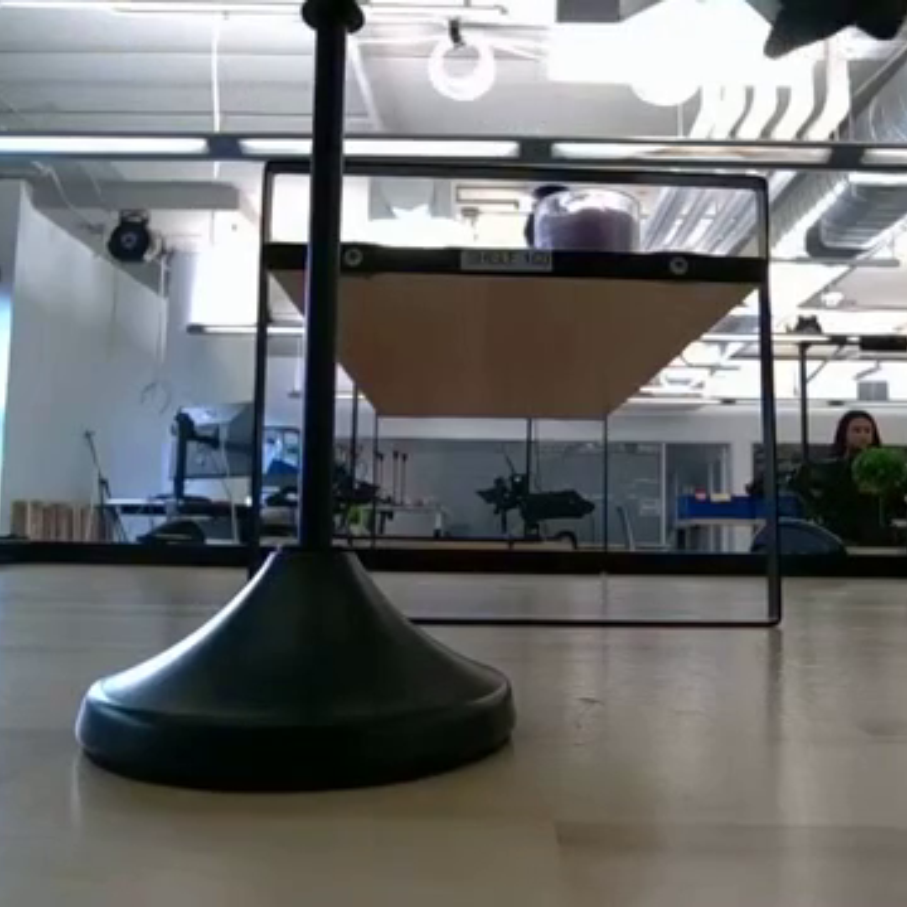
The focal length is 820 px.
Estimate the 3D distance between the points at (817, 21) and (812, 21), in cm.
0.2
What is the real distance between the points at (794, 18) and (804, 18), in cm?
0.4
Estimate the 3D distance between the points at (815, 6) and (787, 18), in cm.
1.4
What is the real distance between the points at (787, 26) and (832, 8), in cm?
2.2
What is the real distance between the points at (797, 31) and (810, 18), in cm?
0.8
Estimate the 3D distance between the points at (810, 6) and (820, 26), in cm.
1.2
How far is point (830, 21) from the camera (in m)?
0.377
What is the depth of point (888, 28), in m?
0.426
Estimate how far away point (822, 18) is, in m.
0.377
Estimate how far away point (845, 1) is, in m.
0.378
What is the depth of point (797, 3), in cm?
38.1
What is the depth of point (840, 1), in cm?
37.8
